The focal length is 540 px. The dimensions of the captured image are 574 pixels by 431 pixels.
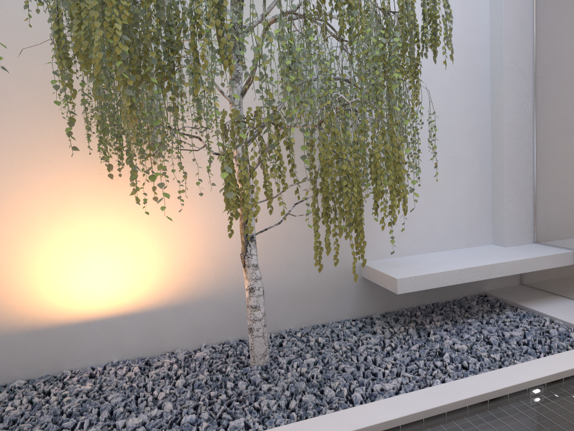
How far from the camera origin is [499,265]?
3511 millimetres

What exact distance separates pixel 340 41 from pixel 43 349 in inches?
97.6

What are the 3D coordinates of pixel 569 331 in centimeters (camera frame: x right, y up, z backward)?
(178, -74, -313)

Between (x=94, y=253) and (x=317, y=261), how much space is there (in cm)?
170

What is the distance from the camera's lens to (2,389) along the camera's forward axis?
3530mm

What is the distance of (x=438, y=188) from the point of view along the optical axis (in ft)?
13.5

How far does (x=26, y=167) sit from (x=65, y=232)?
0.40 m

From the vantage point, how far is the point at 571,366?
255 centimetres

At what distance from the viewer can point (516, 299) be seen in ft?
12.8

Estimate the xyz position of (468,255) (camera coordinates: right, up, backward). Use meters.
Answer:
(1.33, -0.30, -3.88)

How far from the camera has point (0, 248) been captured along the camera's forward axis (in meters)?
3.57

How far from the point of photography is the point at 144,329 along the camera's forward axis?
3754 millimetres

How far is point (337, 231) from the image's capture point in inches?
156

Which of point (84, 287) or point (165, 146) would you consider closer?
point (165, 146)

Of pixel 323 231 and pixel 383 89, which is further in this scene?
pixel 323 231

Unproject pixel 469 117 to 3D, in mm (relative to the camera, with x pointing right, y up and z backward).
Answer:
(1386, 780, -4122)

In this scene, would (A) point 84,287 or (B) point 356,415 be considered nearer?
(B) point 356,415

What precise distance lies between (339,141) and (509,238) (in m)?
2.33

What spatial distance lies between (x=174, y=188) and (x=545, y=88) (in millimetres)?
2730

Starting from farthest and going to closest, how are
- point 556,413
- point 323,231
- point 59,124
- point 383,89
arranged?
point 323,231
point 59,124
point 383,89
point 556,413

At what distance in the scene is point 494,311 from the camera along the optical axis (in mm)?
3802

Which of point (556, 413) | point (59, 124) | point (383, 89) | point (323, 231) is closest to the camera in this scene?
point (556, 413)

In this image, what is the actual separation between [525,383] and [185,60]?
2.10 meters
